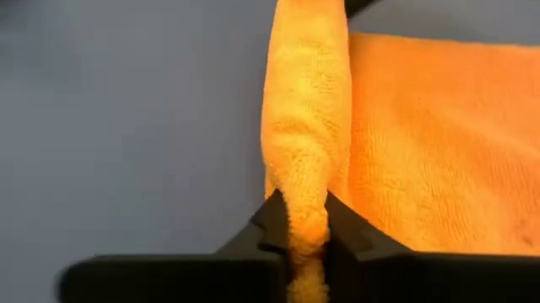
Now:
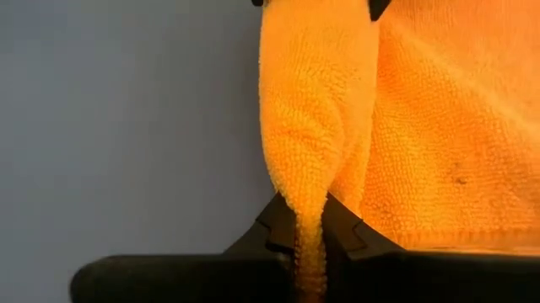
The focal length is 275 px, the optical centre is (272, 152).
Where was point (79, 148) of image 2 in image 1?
[106, 156]
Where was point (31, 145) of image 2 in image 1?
[58, 154]
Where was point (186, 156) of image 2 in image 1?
[209, 162]
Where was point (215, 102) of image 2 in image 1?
[237, 119]
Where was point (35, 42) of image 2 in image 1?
[79, 78]
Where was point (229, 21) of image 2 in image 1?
[249, 64]
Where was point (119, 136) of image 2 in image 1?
[146, 146]
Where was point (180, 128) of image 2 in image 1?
[204, 139]
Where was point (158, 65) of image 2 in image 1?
[187, 93]
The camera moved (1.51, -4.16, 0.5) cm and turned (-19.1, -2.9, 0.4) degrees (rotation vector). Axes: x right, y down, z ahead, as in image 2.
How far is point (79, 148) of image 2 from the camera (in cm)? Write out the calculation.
Same point in image 1: (106, 156)
Lens distortion: small
Without the rotation = (106, 156) rotated by (19.1, 2.9, -0.4) degrees = (116, 64)
Shift in y = 64 − 148 = -84 px
Pixels from centre = 64 − 152 = -88 px
Depth = (focal length × move down − pixels from centre × move ahead) / shift = (275 × (-4.16) − (-88) × 0.5) / (-84) = (-1144 − (-44)) / (-84) = -1100 / (-84) = 13.1 cm
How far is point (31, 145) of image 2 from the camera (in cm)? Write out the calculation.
Same point in image 1: (58, 154)
Lens distortion: small
Without the rotation = (58, 154) rotated by (19.1, 2.9, -0.4) degrees = (69, 62)
Shift in y = 62 − 145 = -83 px
Pixels from centre = 62 − 152 = -90 px
Depth = (focal length × move down − pixels from centre × move ahead) / shift = (275 × (-4.16) − (-90) × 0.5) / (-83) = (-1144 − (-45)) / (-83) = -1099 / (-83) = 13.2 cm
